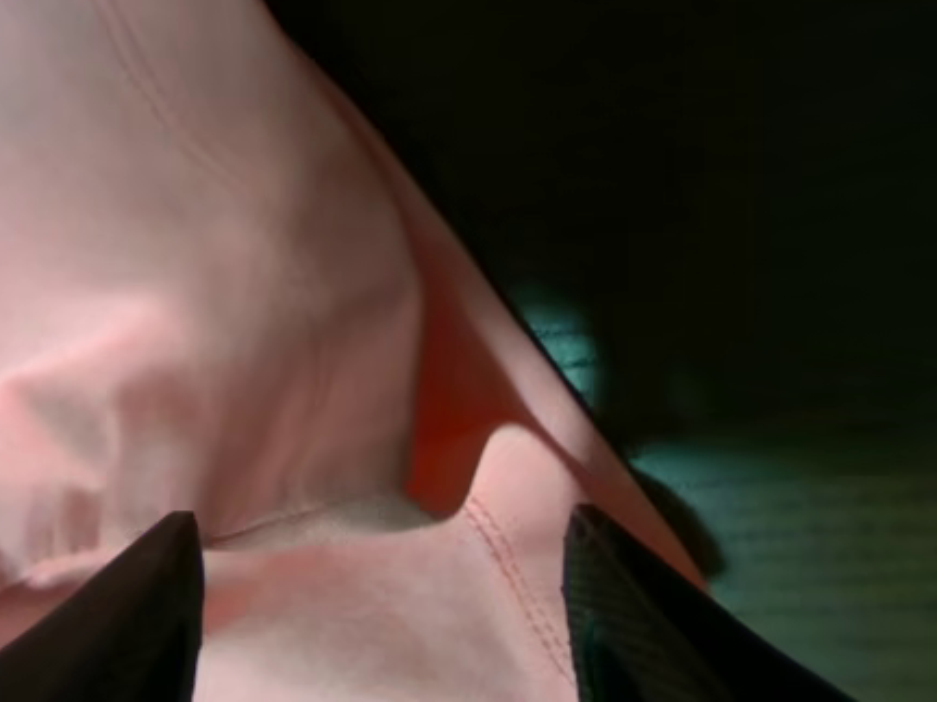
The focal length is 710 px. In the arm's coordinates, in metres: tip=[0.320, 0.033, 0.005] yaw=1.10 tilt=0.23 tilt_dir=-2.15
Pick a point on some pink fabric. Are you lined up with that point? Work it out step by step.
Pink fabric: at (92, 301)
Spot straight below the gripper: (394, 514)
Error right in the picture ≈ -0.044 m
Error up in the picture ≈ 0.030 m
Picture right, in the arm's axes = (cos(yaw), sin(yaw)) = (cos(1.10), sin(1.10)) = (0.454, 0.891)
Picture up, in the arm's axes = (-sin(yaw), cos(yaw)) = (-0.891, 0.454)
Move = error right * picture right + error up * picture up = -0.044 * (0.454, 0.891) + 0.030 * (-0.891, 0.454) = (-0.047, -0.026) m
New position = tip + move = (0.320, 0.033) + (-0.047, -0.026) = (0.273, 0.007) m
Length of the move = sqrt((-0.047)^2 + (-0.026)^2) = 0.054 m
Lined up (within 0.02 m)? 0.054 >= 0.02, so no
